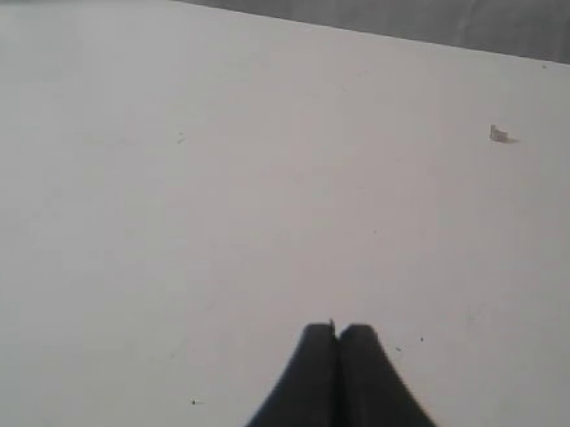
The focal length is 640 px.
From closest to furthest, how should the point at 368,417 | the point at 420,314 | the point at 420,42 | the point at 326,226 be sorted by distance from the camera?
the point at 368,417, the point at 420,314, the point at 326,226, the point at 420,42

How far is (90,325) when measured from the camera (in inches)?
12.81

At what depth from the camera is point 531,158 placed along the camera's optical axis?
464 millimetres

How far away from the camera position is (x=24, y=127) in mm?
489

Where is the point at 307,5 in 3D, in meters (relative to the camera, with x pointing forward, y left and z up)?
(0.729, -0.025, 0.238)

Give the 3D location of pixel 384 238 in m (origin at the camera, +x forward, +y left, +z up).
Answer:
(0.385, -0.061, -0.015)

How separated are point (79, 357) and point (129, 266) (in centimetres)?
6.6

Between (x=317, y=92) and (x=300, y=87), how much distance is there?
1.8cm

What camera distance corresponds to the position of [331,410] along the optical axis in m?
0.088

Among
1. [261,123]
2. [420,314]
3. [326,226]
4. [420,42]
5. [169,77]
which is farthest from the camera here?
[420,42]

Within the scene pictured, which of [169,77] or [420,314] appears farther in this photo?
[169,77]

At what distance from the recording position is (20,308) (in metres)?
0.334

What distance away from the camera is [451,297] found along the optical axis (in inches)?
13.56

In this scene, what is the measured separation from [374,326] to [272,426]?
25.0 centimetres

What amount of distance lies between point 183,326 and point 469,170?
0.237 meters

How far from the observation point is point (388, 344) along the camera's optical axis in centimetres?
31.6

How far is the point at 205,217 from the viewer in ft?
1.312

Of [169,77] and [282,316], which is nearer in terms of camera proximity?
[282,316]

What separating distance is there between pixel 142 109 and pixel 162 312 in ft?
0.769

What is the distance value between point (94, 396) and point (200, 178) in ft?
0.596

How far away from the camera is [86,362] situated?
30.6 centimetres

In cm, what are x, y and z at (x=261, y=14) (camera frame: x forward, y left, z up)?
(75.4, 2.7, 23.4)

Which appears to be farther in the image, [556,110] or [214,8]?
[214,8]
